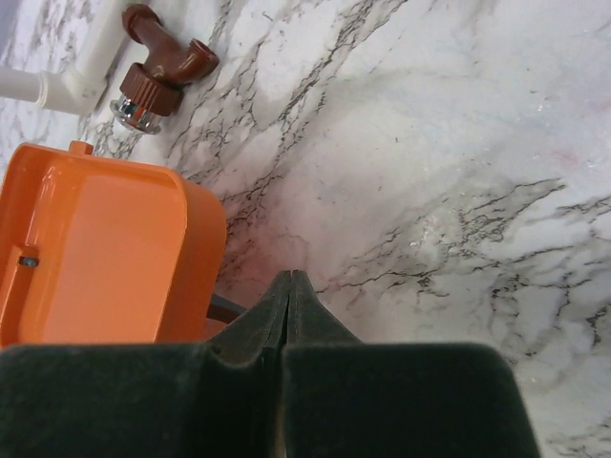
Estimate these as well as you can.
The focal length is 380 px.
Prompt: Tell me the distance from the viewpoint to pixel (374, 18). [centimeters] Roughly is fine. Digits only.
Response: 18

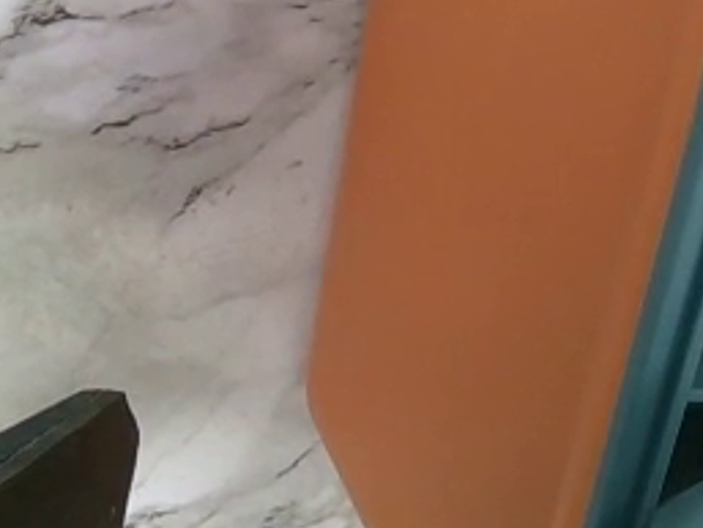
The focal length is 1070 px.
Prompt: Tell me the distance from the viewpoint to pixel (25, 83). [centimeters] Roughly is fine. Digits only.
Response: 20

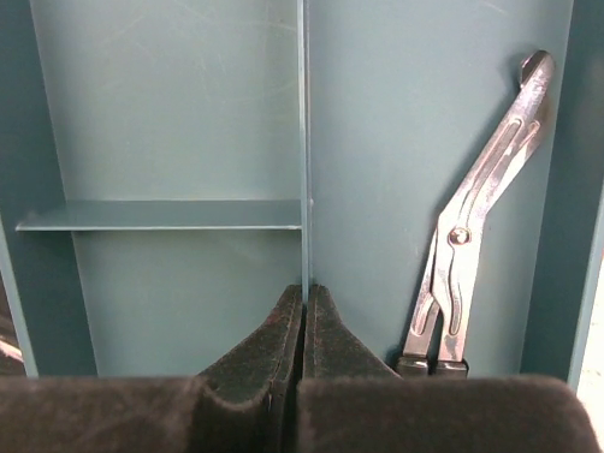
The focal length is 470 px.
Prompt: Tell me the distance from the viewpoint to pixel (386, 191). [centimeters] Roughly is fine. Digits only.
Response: 14

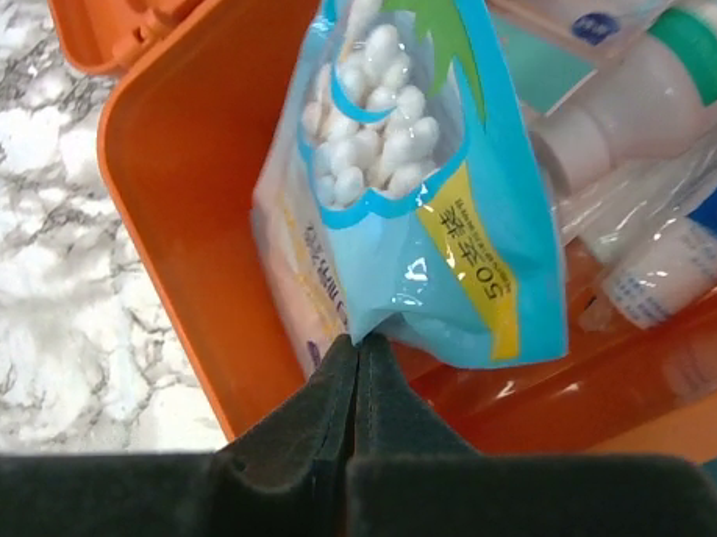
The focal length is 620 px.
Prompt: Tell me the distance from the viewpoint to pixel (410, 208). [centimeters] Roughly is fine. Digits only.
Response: 13

